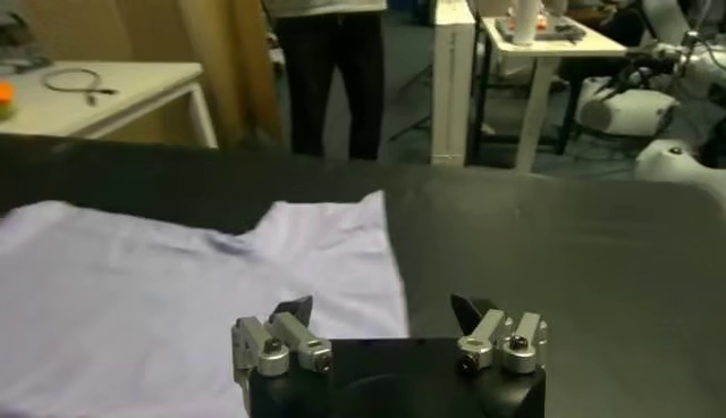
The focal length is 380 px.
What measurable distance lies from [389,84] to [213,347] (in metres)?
3.447

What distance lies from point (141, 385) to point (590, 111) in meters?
2.724

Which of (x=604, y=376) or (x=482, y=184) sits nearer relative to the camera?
(x=604, y=376)

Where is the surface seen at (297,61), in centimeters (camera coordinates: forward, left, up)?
(129.3, 23.4, 53.2)

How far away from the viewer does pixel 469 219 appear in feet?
1.546

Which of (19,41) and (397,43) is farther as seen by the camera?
(397,43)

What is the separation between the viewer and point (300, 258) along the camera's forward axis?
428 millimetres

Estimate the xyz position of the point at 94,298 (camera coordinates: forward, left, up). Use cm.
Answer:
(38.6, 28.2, -8.6)

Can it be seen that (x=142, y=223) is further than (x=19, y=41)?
No

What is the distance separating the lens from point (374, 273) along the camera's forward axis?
40.2cm

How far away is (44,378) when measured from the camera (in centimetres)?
31.1

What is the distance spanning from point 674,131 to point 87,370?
3095 mm

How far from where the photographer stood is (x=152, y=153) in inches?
26.15

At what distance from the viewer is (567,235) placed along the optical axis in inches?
17.25

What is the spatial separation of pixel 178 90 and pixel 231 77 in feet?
3.896

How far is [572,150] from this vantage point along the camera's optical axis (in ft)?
7.329

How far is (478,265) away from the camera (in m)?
0.408
